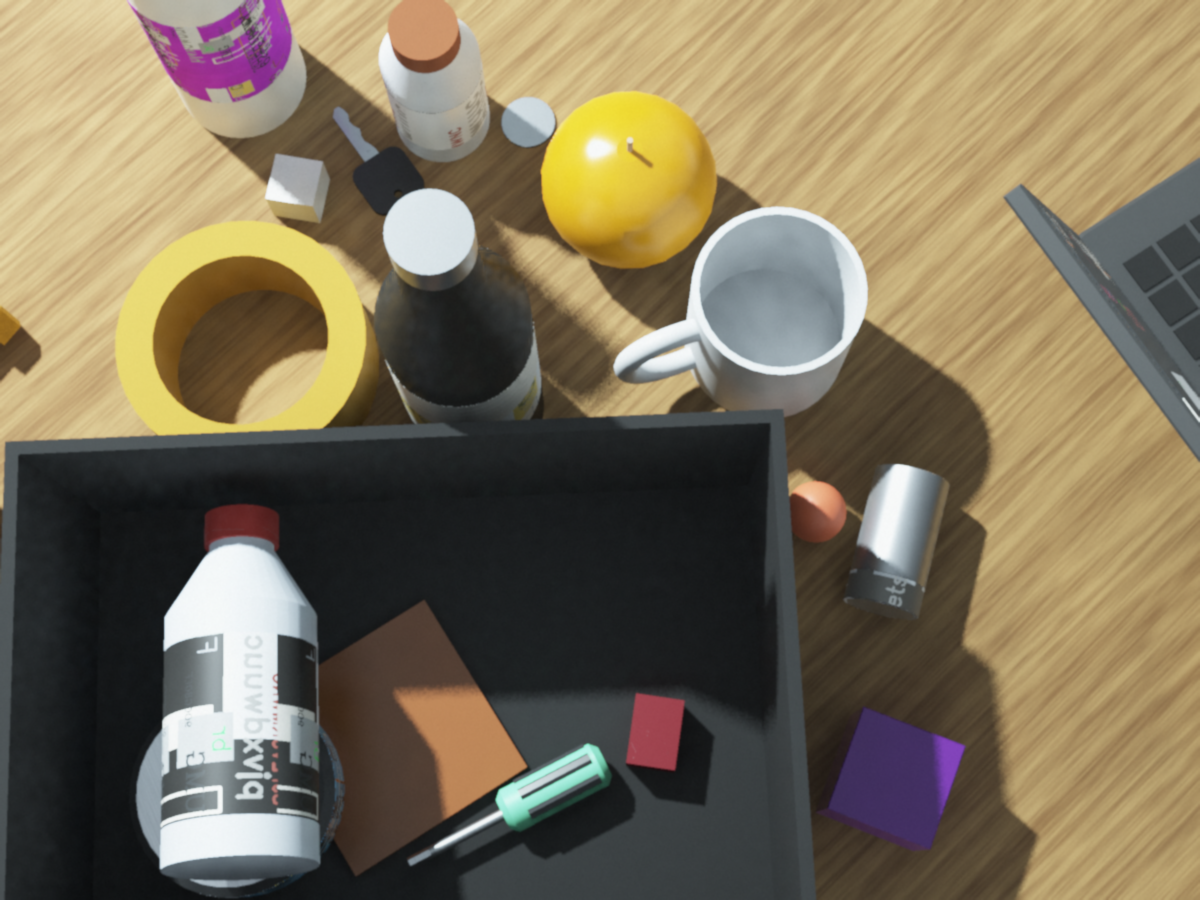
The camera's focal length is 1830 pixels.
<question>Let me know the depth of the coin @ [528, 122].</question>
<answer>~0.861 m</answer>
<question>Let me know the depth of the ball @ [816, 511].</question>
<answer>~0.793 m</answer>
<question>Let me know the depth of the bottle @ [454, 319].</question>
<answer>~0.652 m</answer>
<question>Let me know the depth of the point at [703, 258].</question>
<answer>~0.768 m</answer>
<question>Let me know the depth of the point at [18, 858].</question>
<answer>~0.685 m</answer>
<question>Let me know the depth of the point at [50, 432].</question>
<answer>~0.830 m</answer>
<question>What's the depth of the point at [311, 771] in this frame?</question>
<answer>~0.710 m</answer>
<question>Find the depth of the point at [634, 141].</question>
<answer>~0.784 m</answer>
